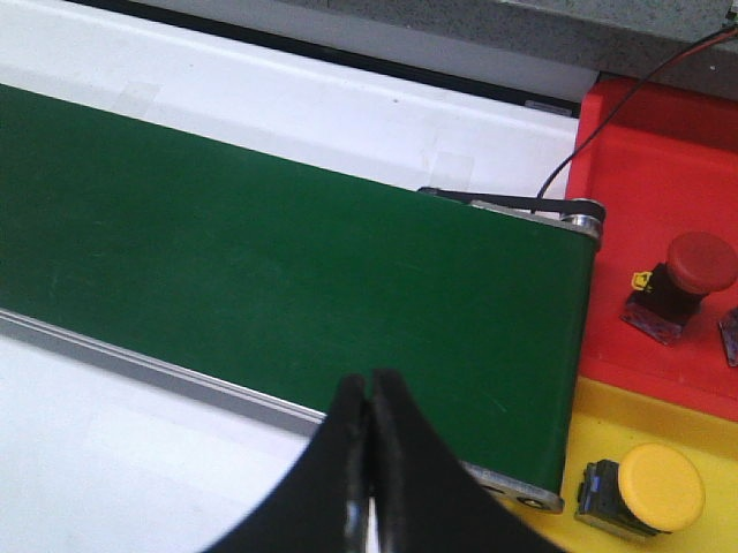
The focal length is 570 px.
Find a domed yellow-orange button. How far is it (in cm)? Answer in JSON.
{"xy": [660, 483], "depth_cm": 26.2}
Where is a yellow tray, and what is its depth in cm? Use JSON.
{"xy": [614, 419], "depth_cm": 34.6}
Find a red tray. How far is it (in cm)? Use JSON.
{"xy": [660, 167], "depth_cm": 44.6}
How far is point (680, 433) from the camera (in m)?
0.337
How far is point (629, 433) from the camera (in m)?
0.345
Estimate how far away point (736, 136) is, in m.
0.439
